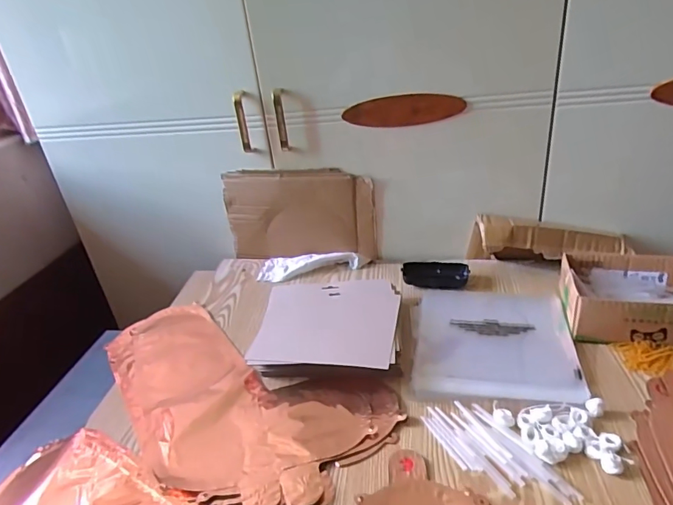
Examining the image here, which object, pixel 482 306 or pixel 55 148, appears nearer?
pixel 482 306

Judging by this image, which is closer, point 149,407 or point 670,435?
point 670,435

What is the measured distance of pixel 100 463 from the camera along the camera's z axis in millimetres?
532

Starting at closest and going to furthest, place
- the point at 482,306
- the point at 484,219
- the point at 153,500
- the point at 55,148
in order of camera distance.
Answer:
the point at 153,500, the point at 482,306, the point at 484,219, the point at 55,148

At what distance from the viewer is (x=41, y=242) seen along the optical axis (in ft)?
3.690

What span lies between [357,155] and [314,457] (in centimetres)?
49.4

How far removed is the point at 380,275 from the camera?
830mm

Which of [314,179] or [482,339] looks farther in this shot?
[314,179]

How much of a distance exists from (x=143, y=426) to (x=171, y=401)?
0.154ft

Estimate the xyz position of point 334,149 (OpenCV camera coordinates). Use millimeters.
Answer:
(-4, -178, 794)

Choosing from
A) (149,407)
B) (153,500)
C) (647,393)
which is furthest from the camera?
(149,407)

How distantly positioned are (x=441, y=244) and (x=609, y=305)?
30.7 cm

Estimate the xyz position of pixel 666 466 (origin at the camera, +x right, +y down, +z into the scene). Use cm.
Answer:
(33.0, 21.4, 45.9)

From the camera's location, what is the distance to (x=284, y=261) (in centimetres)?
89.0

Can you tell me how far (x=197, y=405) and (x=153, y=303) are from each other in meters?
0.730

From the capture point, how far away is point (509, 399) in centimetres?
55.0

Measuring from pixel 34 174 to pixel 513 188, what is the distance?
1061 mm

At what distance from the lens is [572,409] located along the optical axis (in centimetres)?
52.1

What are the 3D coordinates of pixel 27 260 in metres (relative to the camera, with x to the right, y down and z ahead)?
(-0.751, 0.020, 1.117)

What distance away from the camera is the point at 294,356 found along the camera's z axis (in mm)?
619

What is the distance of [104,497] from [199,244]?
983 mm

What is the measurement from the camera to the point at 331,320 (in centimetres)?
67.3

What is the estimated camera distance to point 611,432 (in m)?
0.502
